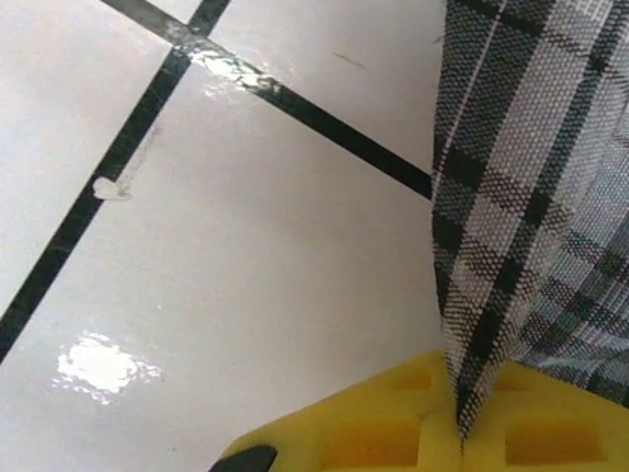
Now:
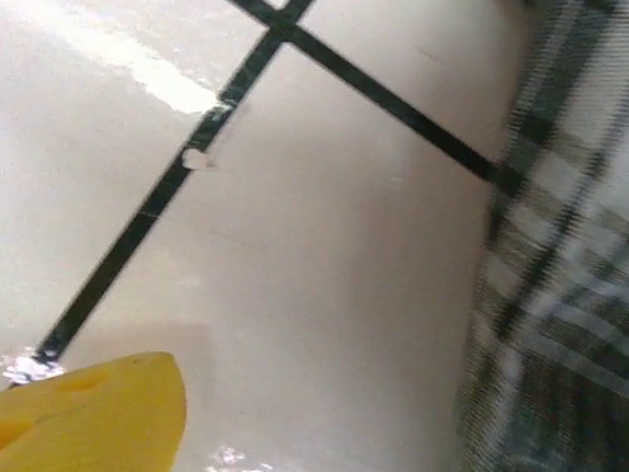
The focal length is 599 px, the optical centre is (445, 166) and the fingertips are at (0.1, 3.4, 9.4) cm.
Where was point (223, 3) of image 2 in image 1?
[125, 21]
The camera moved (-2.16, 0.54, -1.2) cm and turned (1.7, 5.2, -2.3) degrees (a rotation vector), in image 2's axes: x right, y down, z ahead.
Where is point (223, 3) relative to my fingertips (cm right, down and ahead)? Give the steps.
In image 1: (125, 21)
Lens distortion: small
Corrected for the turn = (125, 21) rotated by (-1.7, -5.2, 2.3) degrees = (60, 18)
Shift in x = 60 - 223 = -163 px
Pixels from centre = 60 - 445 = -385 px
Depth = (focal length × move right - pixels from centre × move ahead) / shift = (599 × (-2.16) - (-385) × (-1.2)) / (-163) = (-1293.84 - 462) / (-163) = -1755.84 / (-163) = 10.8 cm
Right of the camera = (x - centre x) × depth / focal length = (223 - 445) × 10.8 / 599 = -4.0 cm
Down from the camera = (y - centre y) × depth / focal length = (3 - 166) × 10.8 / 599 = -2.9 cm
Offset = (right, down, depth) - fingertips = (-4.0, -2.9, 10.8) - (0.1, 3.4, 9.4) = (-4.1, -6.3, 1.4) cm
Between the fingers? no
